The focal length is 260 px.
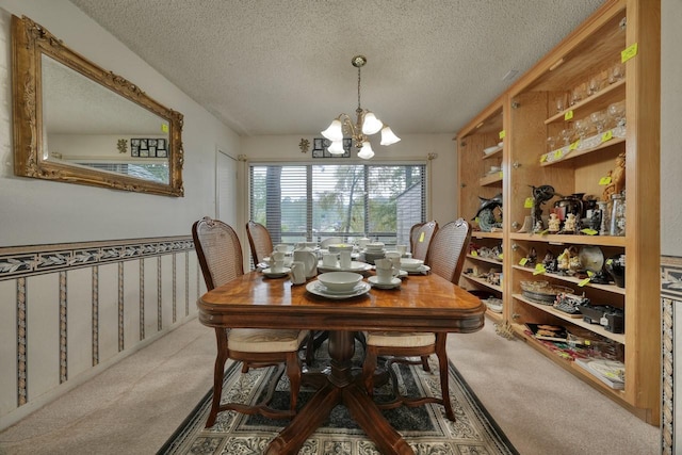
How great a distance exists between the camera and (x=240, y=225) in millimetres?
3775

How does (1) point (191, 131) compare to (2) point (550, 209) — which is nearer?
(2) point (550, 209)

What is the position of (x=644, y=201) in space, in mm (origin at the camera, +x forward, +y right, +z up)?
(1332, 1574, 133)

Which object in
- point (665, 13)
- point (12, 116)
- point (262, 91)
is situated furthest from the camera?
point (262, 91)

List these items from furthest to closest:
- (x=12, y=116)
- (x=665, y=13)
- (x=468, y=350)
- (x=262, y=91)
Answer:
(x=262, y=91)
(x=468, y=350)
(x=12, y=116)
(x=665, y=13)

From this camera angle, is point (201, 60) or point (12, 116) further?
point (201, 60)

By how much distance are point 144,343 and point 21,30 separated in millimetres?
2080

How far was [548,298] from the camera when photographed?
80.1 inches

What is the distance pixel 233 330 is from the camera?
1.22 meters

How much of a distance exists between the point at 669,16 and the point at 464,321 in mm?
1545

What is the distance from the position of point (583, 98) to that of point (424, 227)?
1513mm

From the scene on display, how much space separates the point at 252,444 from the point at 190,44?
251cm

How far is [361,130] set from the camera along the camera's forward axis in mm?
2031

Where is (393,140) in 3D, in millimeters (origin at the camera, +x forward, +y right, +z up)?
(2020, 415, 688)

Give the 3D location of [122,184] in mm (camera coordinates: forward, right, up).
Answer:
(1854, -1582, 308)

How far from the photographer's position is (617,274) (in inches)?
58.7

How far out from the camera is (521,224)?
92.7 inches

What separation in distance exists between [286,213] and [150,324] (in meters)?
2.09

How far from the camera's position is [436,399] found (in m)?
1.27

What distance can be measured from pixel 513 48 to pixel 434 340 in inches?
84.0

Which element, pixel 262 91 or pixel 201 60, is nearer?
pixel 201 60

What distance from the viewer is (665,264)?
107cm

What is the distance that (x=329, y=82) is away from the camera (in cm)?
233
